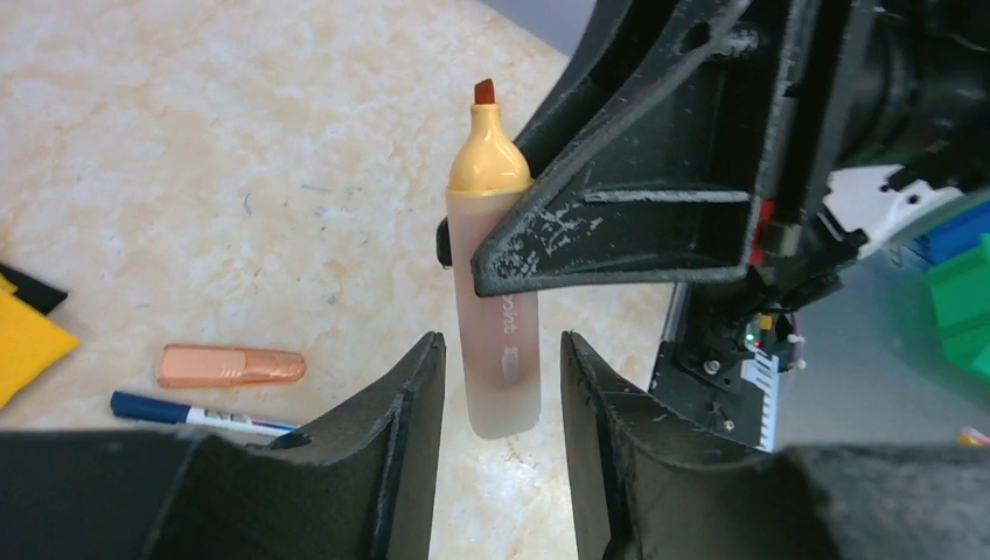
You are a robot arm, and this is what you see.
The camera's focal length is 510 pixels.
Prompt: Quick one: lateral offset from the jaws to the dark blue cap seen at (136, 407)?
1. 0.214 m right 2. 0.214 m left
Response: 2.

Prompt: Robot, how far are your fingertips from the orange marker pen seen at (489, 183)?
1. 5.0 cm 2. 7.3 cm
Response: 1.

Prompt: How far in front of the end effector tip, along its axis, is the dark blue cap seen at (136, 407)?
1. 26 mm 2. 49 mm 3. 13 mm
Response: 2.

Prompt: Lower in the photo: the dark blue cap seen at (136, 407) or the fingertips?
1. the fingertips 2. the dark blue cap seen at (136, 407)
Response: 2.

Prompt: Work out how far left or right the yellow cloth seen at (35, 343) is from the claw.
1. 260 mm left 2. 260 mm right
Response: 1.

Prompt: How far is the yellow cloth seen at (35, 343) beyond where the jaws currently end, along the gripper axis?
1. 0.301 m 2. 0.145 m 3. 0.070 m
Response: 3.

